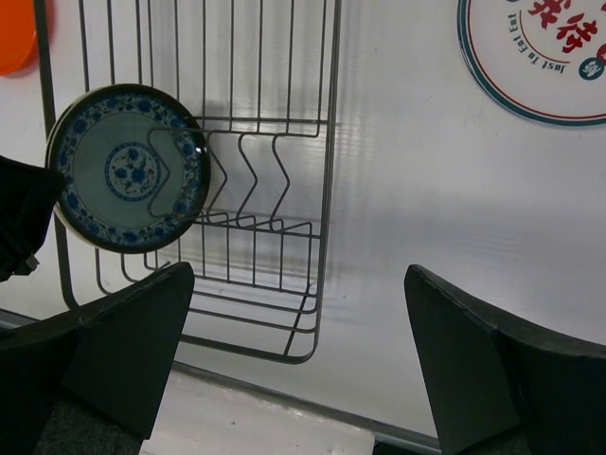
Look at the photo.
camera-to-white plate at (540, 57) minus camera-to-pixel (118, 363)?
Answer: 7.8 inches
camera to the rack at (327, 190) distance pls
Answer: 14.6 inches
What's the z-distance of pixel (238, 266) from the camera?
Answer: 16.4 inches
